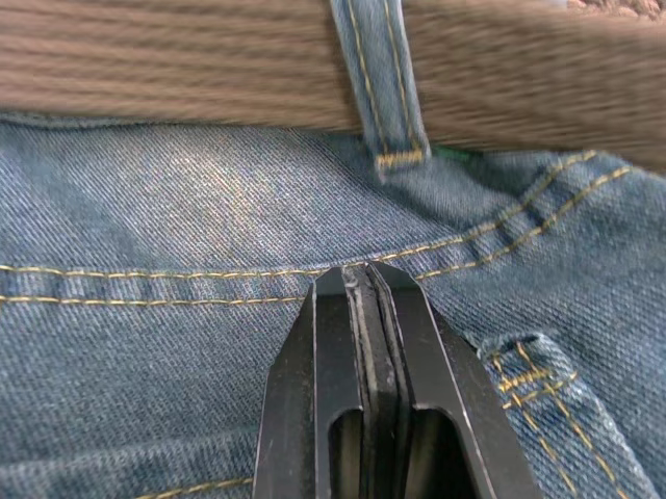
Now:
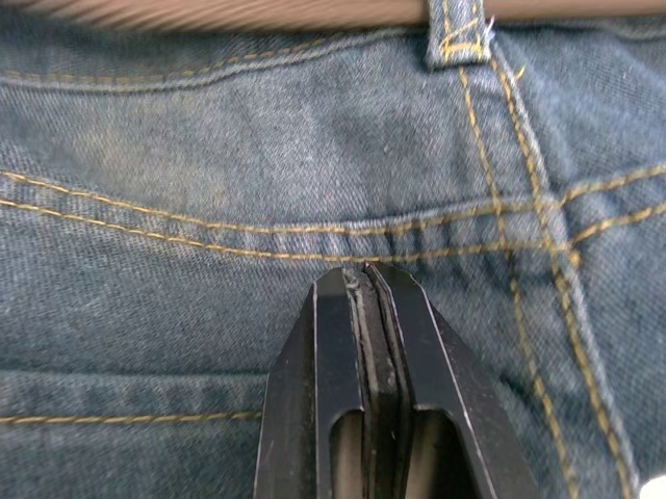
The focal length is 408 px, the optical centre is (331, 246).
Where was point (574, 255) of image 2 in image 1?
moved
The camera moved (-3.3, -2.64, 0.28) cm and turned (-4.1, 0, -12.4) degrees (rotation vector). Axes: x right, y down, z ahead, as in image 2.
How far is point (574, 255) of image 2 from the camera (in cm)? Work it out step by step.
In image 1: it moved, so can't triangulate
Depth by eye ≈ 8.0 cm
